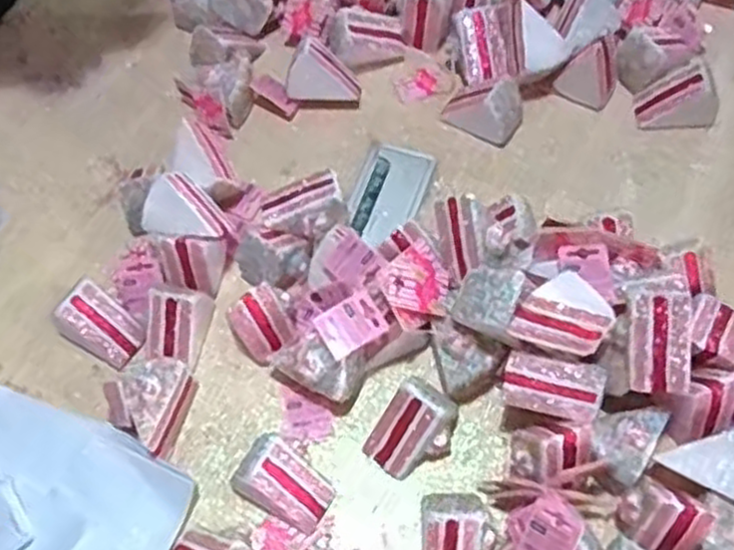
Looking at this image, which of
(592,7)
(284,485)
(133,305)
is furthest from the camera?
(592,7)

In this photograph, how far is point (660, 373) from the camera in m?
0.66

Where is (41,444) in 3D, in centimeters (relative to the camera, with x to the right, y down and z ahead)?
(-31.4, 16.4, 73.1)

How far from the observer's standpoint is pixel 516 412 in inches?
28.85

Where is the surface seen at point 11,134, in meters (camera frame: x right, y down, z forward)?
(-0.449, -0.178, 0.956)

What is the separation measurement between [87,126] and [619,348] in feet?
2.25

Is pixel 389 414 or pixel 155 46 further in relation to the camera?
pixel 155 46

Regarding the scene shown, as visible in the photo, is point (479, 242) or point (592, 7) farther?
point (592, 7)

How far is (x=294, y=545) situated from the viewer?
0.70 metres

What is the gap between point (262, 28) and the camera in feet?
3.20

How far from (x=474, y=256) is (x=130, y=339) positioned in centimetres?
36.4

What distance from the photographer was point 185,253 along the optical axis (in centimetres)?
76.9

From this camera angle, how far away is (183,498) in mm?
712

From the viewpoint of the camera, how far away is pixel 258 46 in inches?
37.88

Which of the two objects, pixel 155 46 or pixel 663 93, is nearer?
pixel 663 93

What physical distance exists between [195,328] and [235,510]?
18.4 centimetres

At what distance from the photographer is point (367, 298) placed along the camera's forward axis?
2.400 feet

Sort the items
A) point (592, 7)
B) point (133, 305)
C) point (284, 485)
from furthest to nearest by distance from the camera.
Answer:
point (592, 7) > point (133, 305) > point (284, 485)

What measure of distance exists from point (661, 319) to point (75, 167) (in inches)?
26.82

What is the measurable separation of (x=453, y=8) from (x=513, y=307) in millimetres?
465

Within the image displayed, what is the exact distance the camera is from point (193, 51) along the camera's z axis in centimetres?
93.4

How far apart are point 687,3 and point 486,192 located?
354 millimetres

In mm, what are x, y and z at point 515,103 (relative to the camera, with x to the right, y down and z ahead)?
(171, -199, 875)
